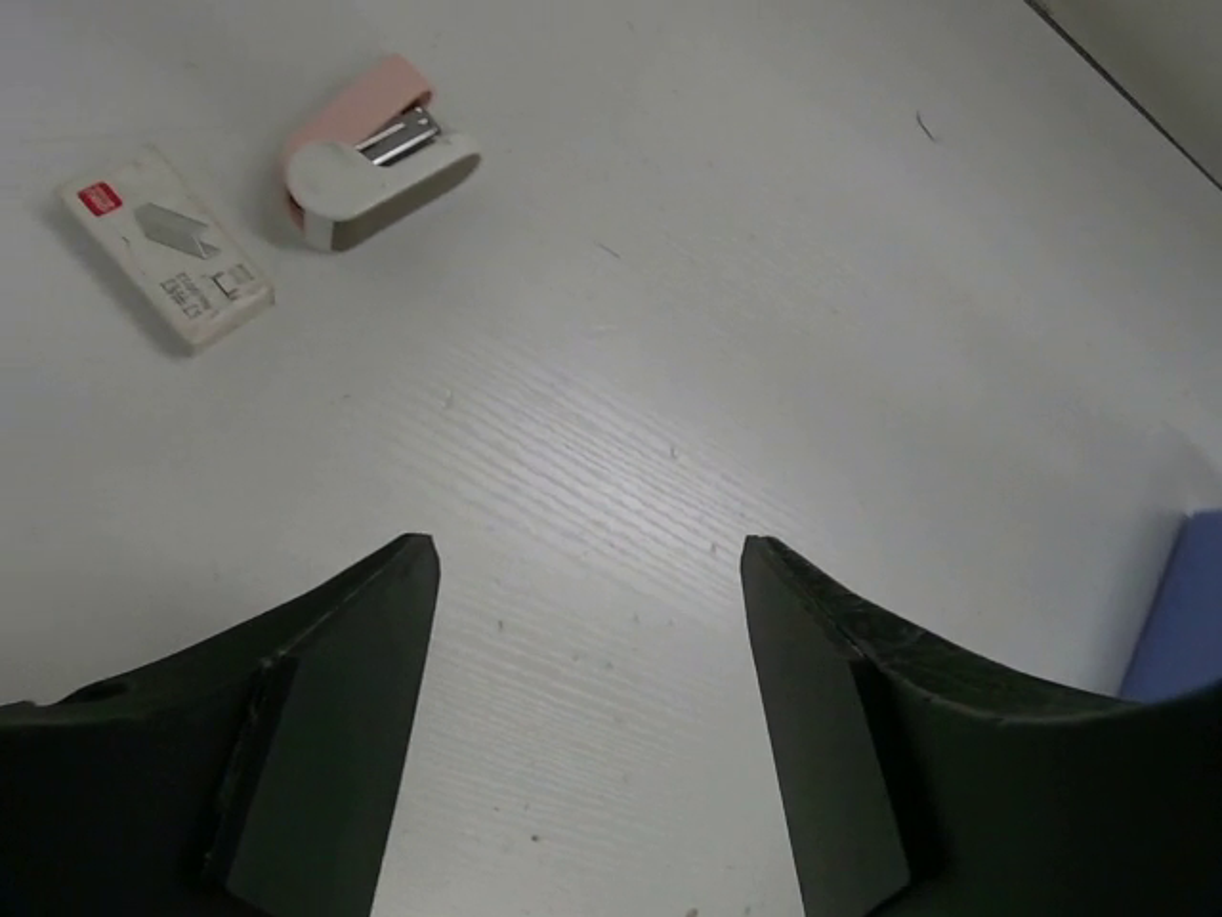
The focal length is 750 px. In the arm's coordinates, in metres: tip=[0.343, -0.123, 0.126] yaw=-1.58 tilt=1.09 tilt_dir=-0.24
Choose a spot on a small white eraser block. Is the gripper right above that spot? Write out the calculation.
Small white eraser block: pixel (138, 209)
Where the gripper would land: (463, 565)
Gap right in the picture ≈ -0.102 m
Gap up in the picture ≈ 0.102 m
Picture right, in the arm's axes = (cos(yaw), sin(yaw)) = (cos(-1.58), sin(-1.58)) = (-0.009, -1.000)
Picture up, in the arm's axes = (-sin(yaw), cos(yaw)) = (1.000, -0.009)
Move = gap right * picture right + gap up * picture up = -0.102 * (-0.009, -1.000) + 0.102 * (1.000, -0.009) = (0.103, 0.101) m
Target = tip + move = (0.343, -0.123) + (0.103, 0.101) = (0.446, -0.022) m
Length of the move = sqrt(0.103^2 + 0.101^2) = 0.144 m
Lined up (within 0.02 m)? 0.144 >= 0.02, so no
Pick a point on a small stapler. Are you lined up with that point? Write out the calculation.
Small stapler: pixel (375, 157)
Where the gripper would land: (463, 565)
Gap right in the picture ≈ -0.037 m
Gap up in the picture ≈ 0.127 m
Picture right, in the arm's axes = (cos(yaw), sin(yaw)) = (cos(-1.58), sin(-1.58)) = (-0.009, -1.000)
Picture up, in the arm's axes = (-sin(yaw), cos(yaw)) = (1.000, -0.009)
Move = gap right * picture right + gap up * picture up = -0.037 * (-0.009, -1.000) + 0.127 * (1.000, -0.009) = (0.127, 0.036) m
Target = tip + move = (0.343, -0.123) + (0.127, 0.036) = (0.470, -0.087) m
Length of the move = sqrt(0.127^2 + 0.036^2) = 0.132 m
Lined up (within 0.02 m)? 0.132 >= 0.02, so no
